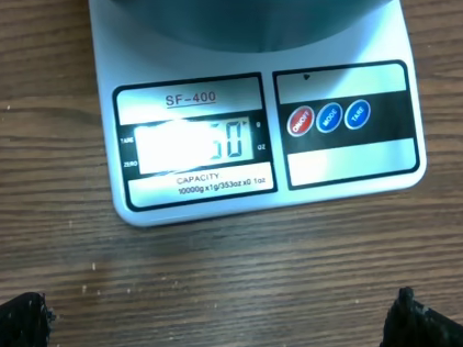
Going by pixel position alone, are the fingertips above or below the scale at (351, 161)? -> In the shot, the fingertips are below the scale at (351, 161).
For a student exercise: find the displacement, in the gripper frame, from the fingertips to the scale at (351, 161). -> The fingertips need to go 2 in right, 0 in up and 3 in forward.
